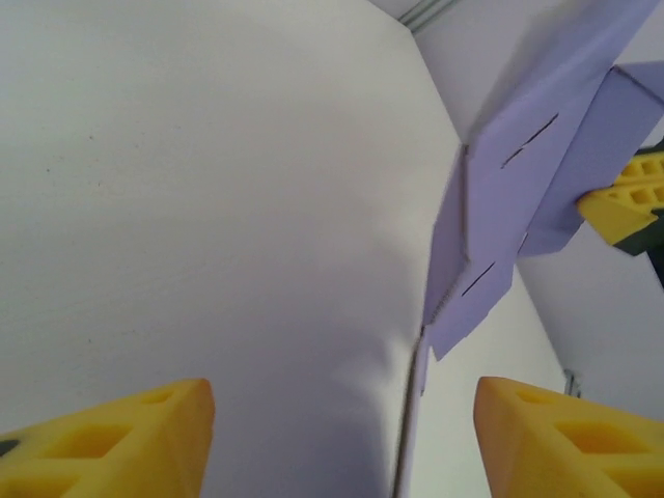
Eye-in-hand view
Prompt: Give me the depth of the surface at (46,90).
Response: around 18.9cm

Prompt: How far away from the viewer does the surface at (287,362) sit?
Response: around 24.2cm

Prompt: How far off is the surface at (563,171) from whoever took this picture?
Response: around 22.2cm

Prompt: distance from camera to the surface at (193,425)?
Response: around 8.3cm

Prompt: The surface at (163,440) — depth?
Response: around 7.0cm

Prompt: How far does the camera sit from the surface at (49,120)?
Response: around 18.5cm

Prompt: Let me know the depth of the surface at (446,84).
Response: around 78.2cm

Prompt: Based on this photo, what's the distance between the surface at (46,90) and the surface at (287,362)?
Response: around 18.6cm

